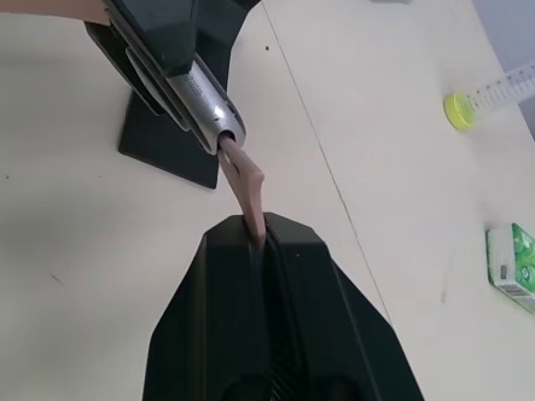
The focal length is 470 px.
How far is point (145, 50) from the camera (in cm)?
8.7
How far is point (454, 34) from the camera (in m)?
0.518
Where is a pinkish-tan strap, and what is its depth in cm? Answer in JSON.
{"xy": [244, 175], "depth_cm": 8.4}
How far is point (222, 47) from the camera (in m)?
0.278
